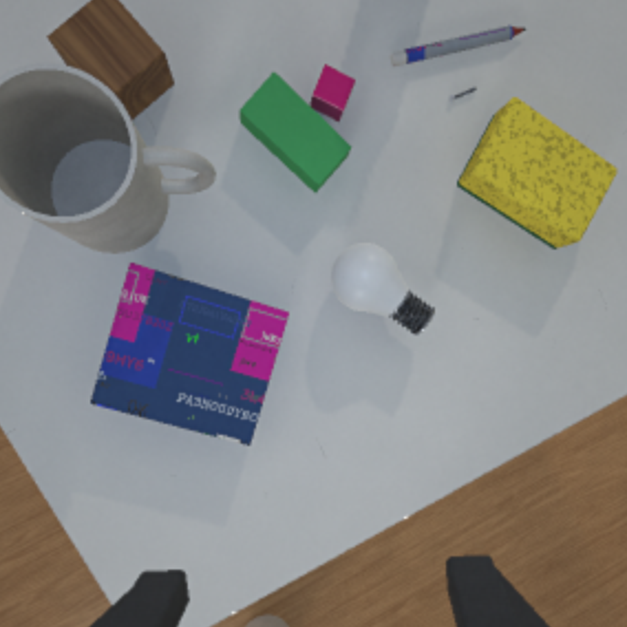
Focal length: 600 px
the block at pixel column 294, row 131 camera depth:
44.0 cm
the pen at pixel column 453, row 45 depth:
47.0 cm
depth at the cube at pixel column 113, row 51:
40.9 cm
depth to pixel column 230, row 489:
44.8 cm
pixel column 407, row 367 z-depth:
46.5 cm
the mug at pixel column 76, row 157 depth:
44.7 cm
